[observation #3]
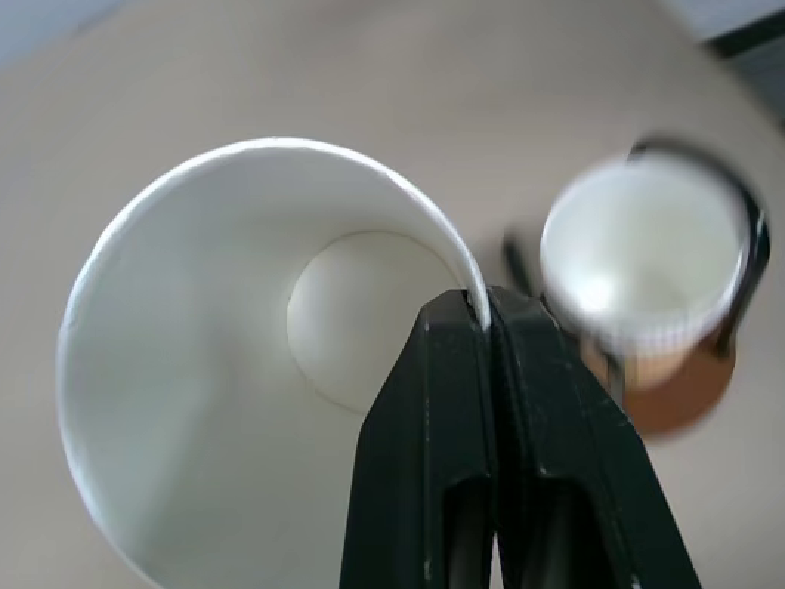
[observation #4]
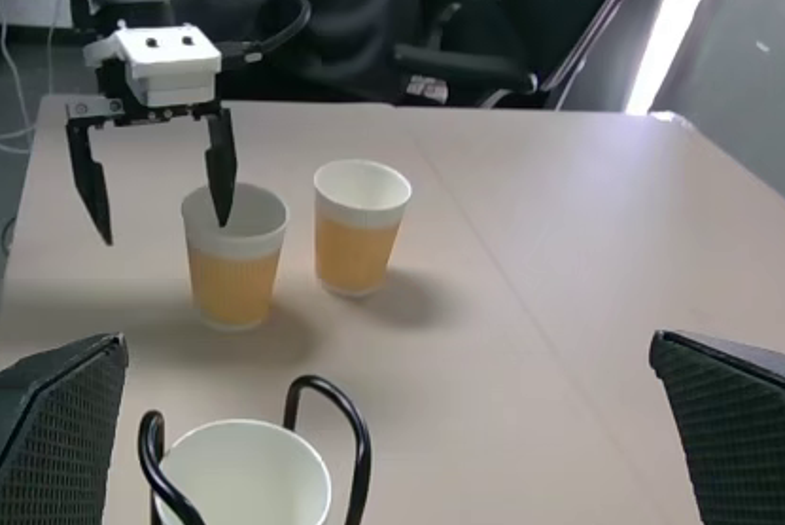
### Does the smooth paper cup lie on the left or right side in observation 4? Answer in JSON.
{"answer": "left"}

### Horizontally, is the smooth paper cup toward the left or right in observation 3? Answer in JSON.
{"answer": "right"}

